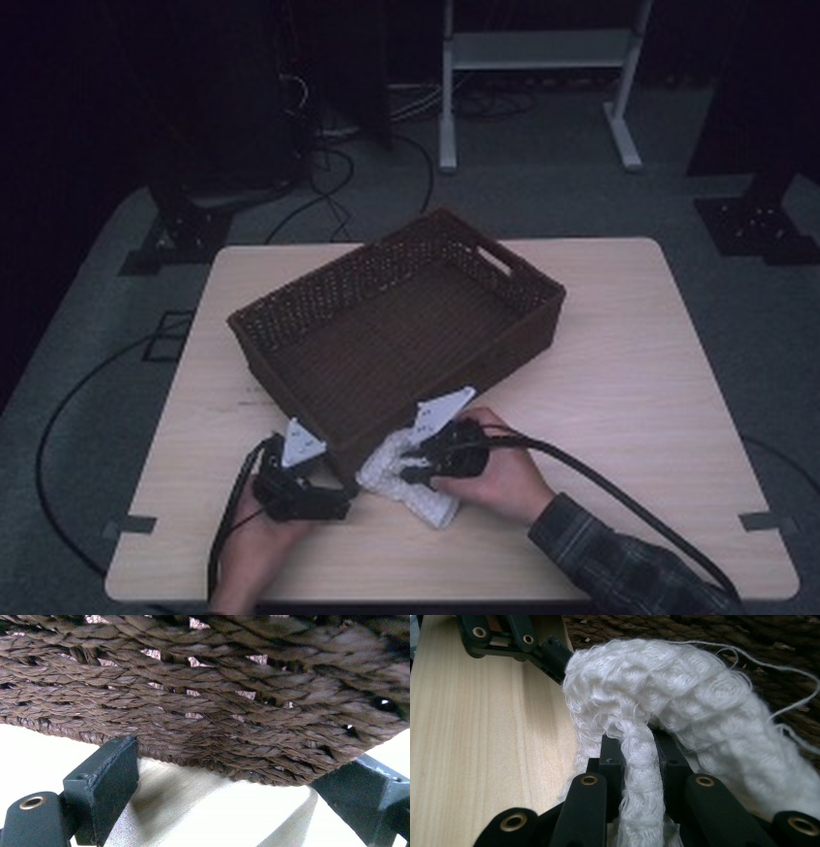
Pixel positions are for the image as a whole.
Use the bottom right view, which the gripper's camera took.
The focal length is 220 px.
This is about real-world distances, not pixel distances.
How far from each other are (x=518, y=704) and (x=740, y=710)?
137mm

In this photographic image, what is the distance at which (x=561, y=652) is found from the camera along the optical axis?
125 millimetres

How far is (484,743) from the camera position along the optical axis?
0.139 m

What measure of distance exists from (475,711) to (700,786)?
0.506 feet

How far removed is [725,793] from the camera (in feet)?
0.208

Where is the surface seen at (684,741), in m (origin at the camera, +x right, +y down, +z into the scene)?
(0.030, 0.005, 0.094)

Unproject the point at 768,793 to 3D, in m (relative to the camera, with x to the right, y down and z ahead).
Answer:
(0.057, 0.023, 0.080)

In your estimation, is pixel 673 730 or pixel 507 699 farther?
pixel 507 699

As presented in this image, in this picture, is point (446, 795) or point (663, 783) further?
point (446, 795)

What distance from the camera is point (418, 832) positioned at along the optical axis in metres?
0.117

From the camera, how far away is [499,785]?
127 mm

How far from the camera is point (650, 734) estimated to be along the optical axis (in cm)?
8.8

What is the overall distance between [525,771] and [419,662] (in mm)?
138

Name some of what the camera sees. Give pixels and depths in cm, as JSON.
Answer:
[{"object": "cloth", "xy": [661, 696], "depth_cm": 8.4}]

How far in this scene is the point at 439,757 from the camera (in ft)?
0.445

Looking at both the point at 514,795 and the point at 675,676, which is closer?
the point at 675,676

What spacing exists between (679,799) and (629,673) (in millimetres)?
50

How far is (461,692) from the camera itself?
0.519 feet
